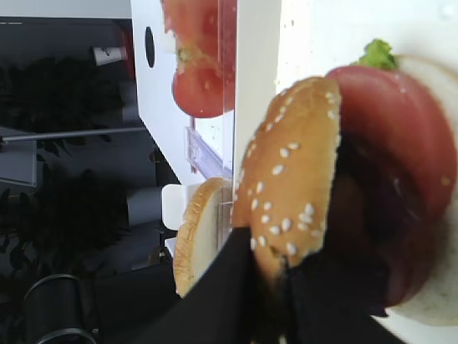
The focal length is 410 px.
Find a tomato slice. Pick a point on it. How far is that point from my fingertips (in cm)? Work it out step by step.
Where the fingertips would meet: at (268, 260), depth ≈ 11.9 cm
Tomato slice: at (388, 109), depth ≈ 12.9 cm
Ahead = object depth - fingertip depth = 12.9 - 11.9 = 1.0 cm
Right of the fingertips ≈ 3.8 cm
Down from the fingertips ≈ -4.5 cm
Total distance = √(ahead² + right² + down²) = √(1.0² + 3.8² + (-4.5)²) = 6.0 cm
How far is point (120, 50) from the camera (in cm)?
172.1
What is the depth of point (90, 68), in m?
3.051
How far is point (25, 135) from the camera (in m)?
1.554
